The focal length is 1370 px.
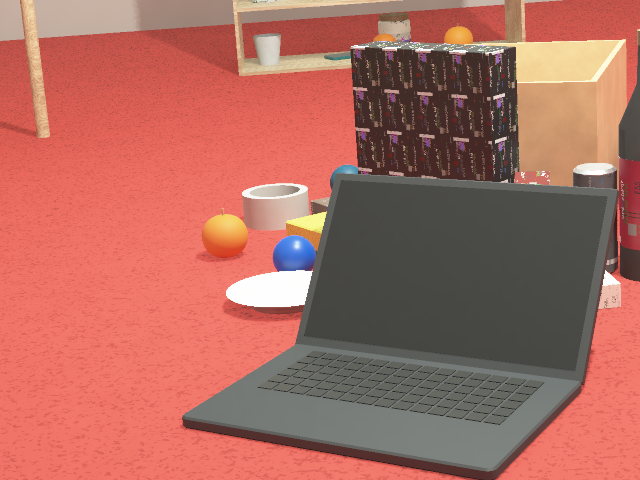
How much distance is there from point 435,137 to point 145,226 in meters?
0.609

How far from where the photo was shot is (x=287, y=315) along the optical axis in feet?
5.367

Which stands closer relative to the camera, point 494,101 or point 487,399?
point 487,399

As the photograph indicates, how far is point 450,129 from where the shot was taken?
1645 millimetres

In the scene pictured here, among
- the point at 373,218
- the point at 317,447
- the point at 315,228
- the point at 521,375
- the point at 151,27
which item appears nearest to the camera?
the point at 317,447

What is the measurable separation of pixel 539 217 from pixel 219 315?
437 mm

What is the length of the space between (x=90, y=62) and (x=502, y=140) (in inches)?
104.47

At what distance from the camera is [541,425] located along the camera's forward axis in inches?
49.15

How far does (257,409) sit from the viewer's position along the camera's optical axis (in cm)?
132.4

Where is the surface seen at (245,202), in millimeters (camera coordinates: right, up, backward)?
(-111, 56, -2043)

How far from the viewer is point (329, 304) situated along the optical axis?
149.7 centimetres

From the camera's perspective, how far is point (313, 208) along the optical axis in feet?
6.760

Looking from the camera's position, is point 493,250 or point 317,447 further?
point 493,250

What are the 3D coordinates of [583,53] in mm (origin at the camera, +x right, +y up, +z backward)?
(416, 294, -2162)

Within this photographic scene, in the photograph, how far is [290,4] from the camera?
356.2cm

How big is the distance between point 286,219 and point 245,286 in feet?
1.076

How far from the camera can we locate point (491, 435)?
4.025 feet

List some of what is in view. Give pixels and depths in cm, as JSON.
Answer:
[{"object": "ball", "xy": [294, 254], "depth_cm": 174.7}, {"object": "laptop", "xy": [433, 325], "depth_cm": 143.0}]
